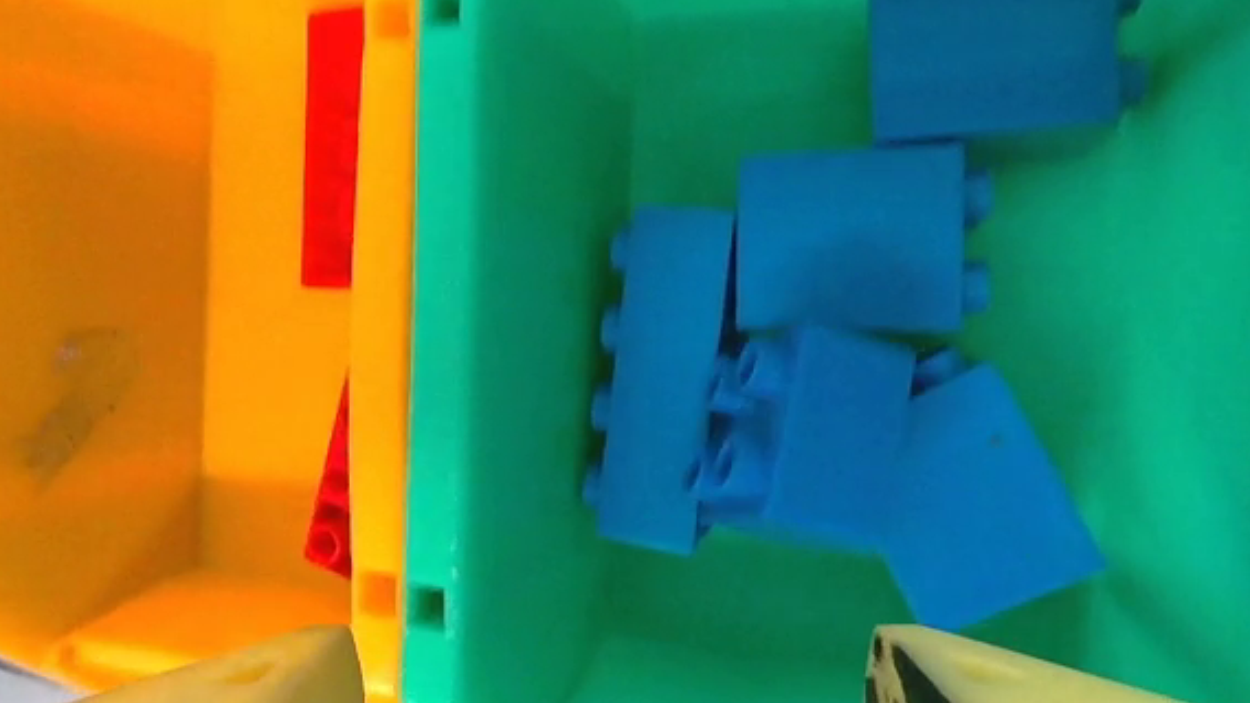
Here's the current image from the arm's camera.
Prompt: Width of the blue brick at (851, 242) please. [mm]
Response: Close to 38 mm.

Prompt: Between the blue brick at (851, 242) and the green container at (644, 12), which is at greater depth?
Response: The green container is more distant.

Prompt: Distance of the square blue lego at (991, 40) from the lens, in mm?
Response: The square blue lego at (991, 40) sits about 141 mm away.

